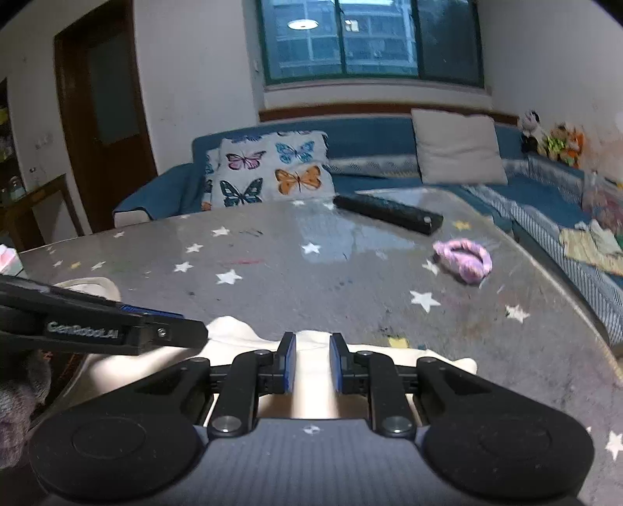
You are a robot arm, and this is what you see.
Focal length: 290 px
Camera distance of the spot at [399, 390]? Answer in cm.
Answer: 7.0
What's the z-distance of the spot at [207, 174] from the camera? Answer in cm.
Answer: 155.6
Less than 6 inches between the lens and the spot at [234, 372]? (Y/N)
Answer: Y.
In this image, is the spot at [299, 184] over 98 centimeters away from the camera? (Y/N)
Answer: Y.
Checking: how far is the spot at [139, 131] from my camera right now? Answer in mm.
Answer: 1783
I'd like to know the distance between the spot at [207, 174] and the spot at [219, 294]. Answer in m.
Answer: 1.508
